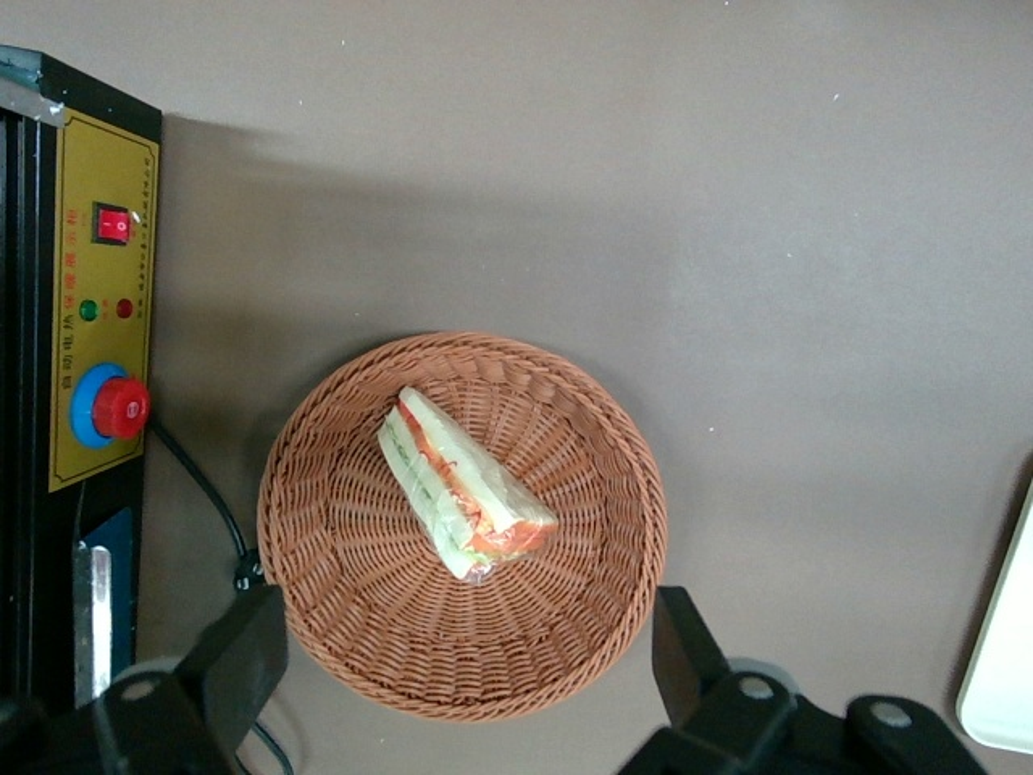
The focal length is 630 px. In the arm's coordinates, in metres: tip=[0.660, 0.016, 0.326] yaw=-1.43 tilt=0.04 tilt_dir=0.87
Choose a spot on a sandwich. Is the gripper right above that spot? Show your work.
Sandwich: pixel (460, 485)
Where the gripper would land: (514, 411)
Offset right in the picture ~ -0.031 m
Offset up in the picture ~ -0.032 m
Picture right, in the arm's axes = (cos(yaw), sin(yaw)) = (cos(-1.43), sin(-1.43)) = (0.140, -0.990)
Picture up, in the arm's axes = (-sin(yaw), cos(yaw)) = (0.990, 0.140)
Move = offset right * picture right + offset up * picture up = -0.031 * (0.140, -0.990) + (-0.032) * (0.990, 0.140) = (-0.036, 0.026) m
Target = tip + move = (0.660, 0.016) + (-0.036, 0.026) = (0.624, 0.042) m
Distance to move = sqrt((-0.036)**2 + 0.026**2) = 0.044 m
Lined up (within 0.02 m)? 0.044 >= 0.02, so no
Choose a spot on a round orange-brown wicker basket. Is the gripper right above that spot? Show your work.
Round orange-brown wicker basket: pixel (357, 630)
Where the gripper would land: (514, 411)
Offset right in the picture ~ -0.124 m
Offset up in the picture ~ -0.169 m
Picture right, in the arm's axes = (cos(yaw), sin(yaw)) = (cos(-1.43), sin(-1.43)) = (0.140, -0.990)
Picture up, in the arm's axes = (-sin(yaw), cos(yaw)) = (0.990, 0.140)
Move = offset right * picture right + offset up * picture up = -0.124 * (0.140, -0.990) + (-0.169) * (0.990, 0.140) = (-0.185, 0.099) m
Target = tip + move = (0.660, 0.016) + (-0.185, 0.099) = (0.475, 0.115) m
Distance to move = sqrt((-0.185)**2 + 0.099**2) = 0.210 m
Lined up (within 0.02 m)? 0.210 >= 0.02, so no
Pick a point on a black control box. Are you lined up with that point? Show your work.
Black control box: pixel (97, 323)
Where the gripper would land: (514, 411)
Offset right in the picture ~ -0.266 m
Offset up in the picture ~ 0.070 m
Picture right, in the arm's axes = (cos(yaw), sin(yaw)) = (cos(-1.43), sin(-1.43)) = (0.140, -0.990)
Picture up, in the arm's axes = (-sin(yaw), cos(yaw)) = (0.990, 0.140)
Move = offset right * picture right + offset up * picture up = -0.266 * (0.140, -0.990) + 0.070 * (0.990, 0.140) = (0.032, 0.273) m
Target = tip + move = (0.660, 0.016) + (0.032, 0.273) = (0.692, 0.289) m
Distance to move = sqrt(0.032**2 + 0.273**2) = 0.275 m
Lined up (within 0.02 m)? 0.275 >= 0.02, so no
